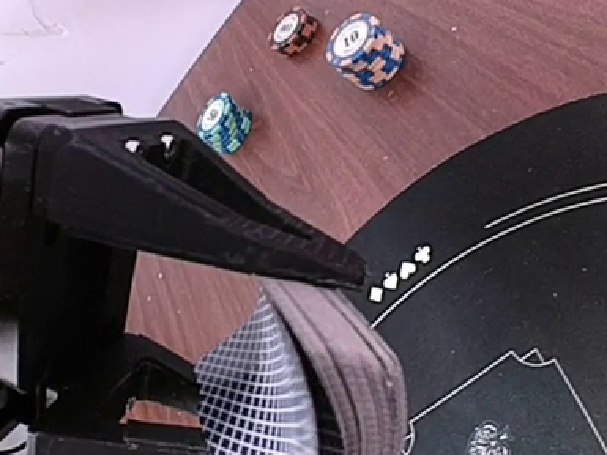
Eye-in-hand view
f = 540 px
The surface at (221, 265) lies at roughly 11.7 cm from the camera.
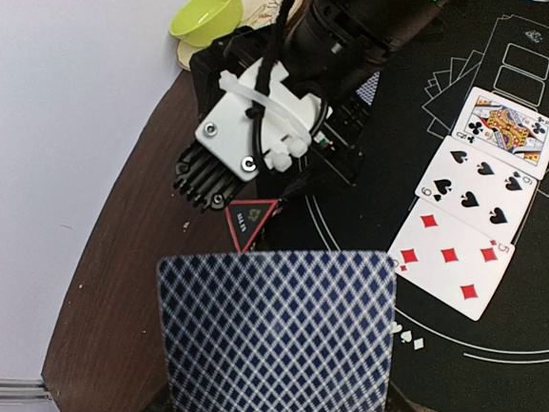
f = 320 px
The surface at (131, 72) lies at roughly 39.7 cm from the camera.
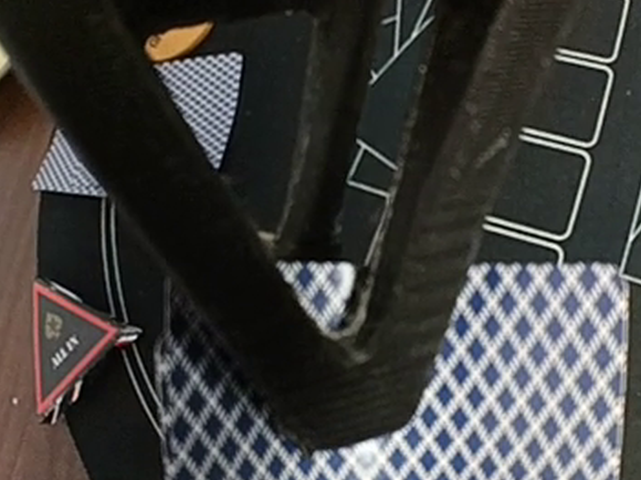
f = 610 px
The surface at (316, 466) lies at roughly 7.1 cm from the camera.
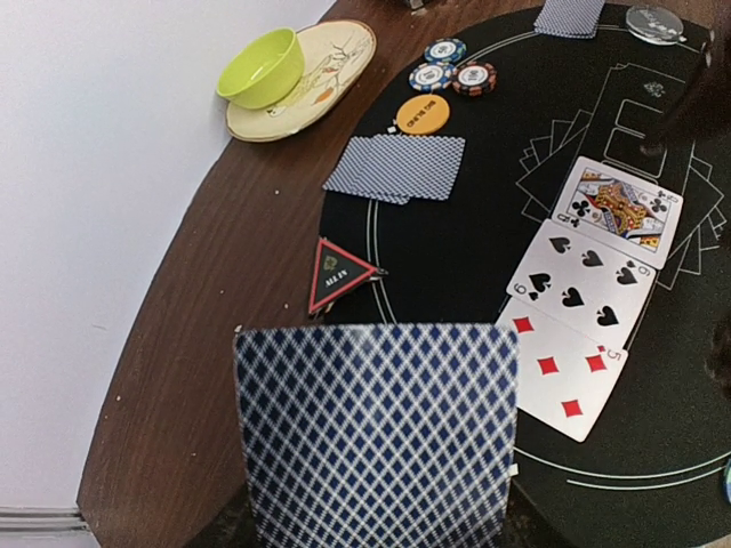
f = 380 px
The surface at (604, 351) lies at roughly 20.3 cm from the camera.
